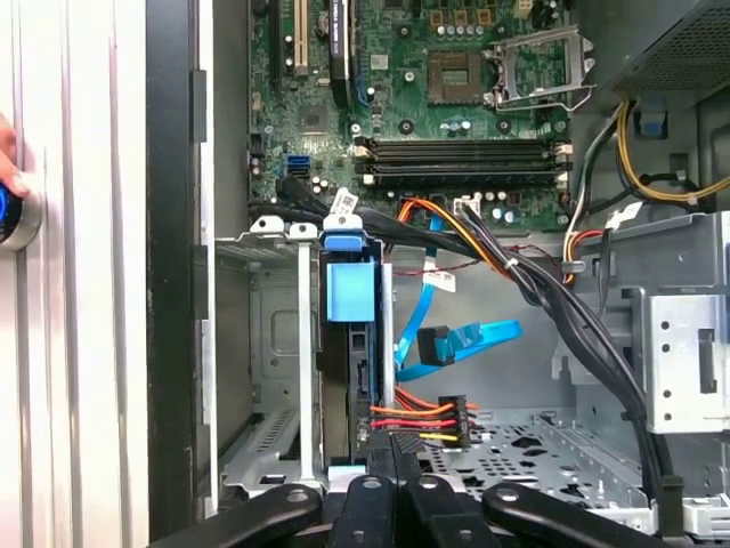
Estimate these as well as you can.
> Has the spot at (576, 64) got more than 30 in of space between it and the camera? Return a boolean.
false
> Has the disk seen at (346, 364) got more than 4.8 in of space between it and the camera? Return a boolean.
true
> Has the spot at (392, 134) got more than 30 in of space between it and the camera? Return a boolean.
false
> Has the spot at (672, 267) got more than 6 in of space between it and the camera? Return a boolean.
true
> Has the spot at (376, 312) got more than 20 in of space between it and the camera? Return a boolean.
false
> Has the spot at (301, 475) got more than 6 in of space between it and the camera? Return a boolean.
true
